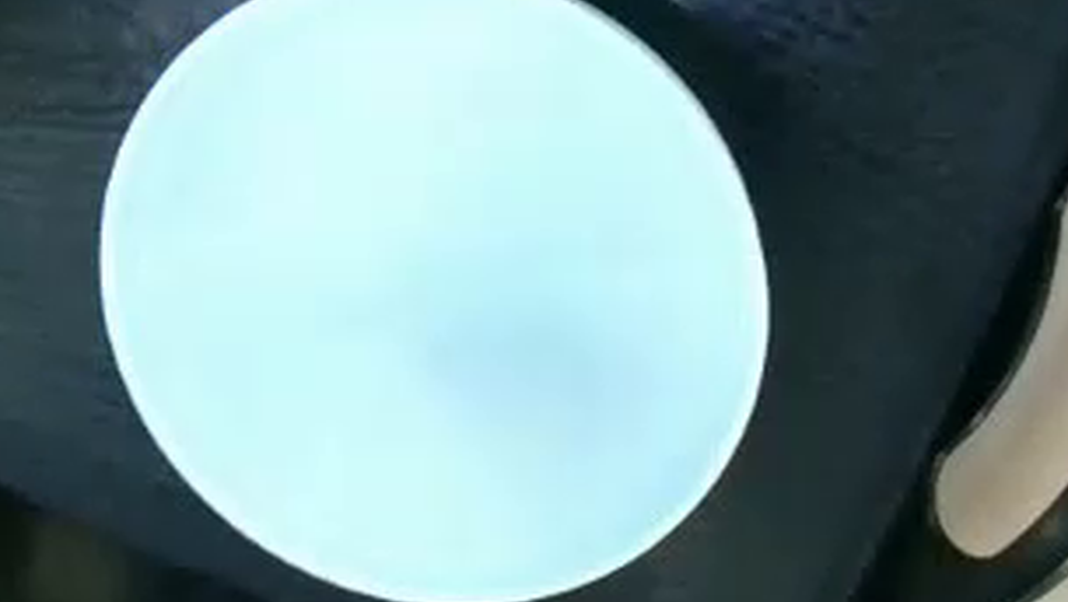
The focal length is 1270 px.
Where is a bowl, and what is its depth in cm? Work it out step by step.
Pixel: (432, 281)
Edge pixels: (99, 285), (765, 285)
Span in pixels = 765 - 99 = 666 px
Real span ≈ 11.3 cm
Depth = focal length * real span / span in pixels = 1270 * 11.3 / 666 = 21.5 cm
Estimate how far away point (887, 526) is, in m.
0.26
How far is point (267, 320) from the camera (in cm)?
21.3
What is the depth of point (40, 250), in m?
0.28
